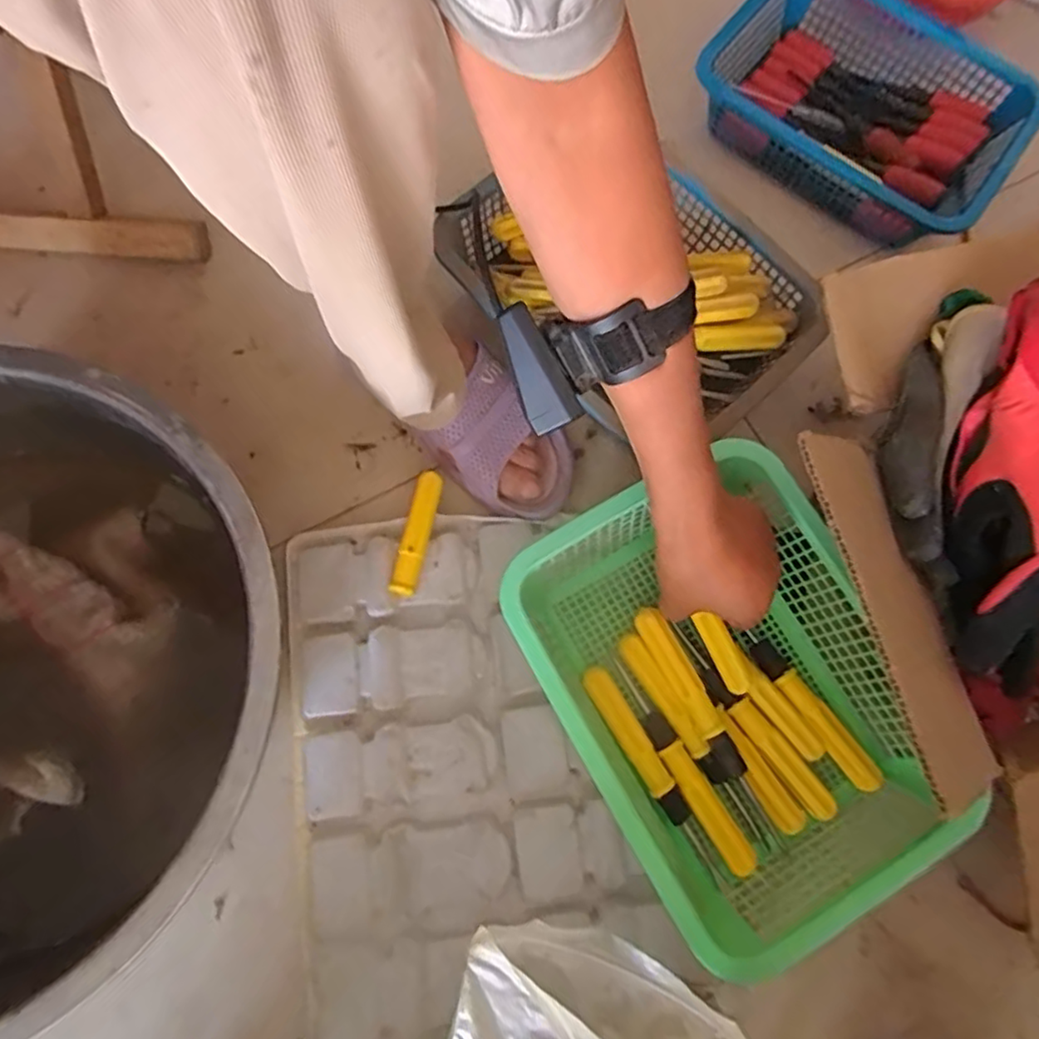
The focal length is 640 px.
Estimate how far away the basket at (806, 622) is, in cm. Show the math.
Endpoints: (612, 498), (867, 914)
Real size ≈ 32.6 cm
Apparent size = √((867 − 612)² + (914 − 498)²) = 488 px
Distance = focal length × real size / apparent size = 640 × 32.6 / 488 = 42.8 cm
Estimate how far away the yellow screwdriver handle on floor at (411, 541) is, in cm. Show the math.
Endpoints: (433, 470), (400, 597)
Real size ≈ 10.1 cm
Apparent size = √((433 − 400)² + (597 − 470)²) = 131 px
Distance = focal length × real size / apparent size = 640 × 10.1 / 131 = 49.3 cm
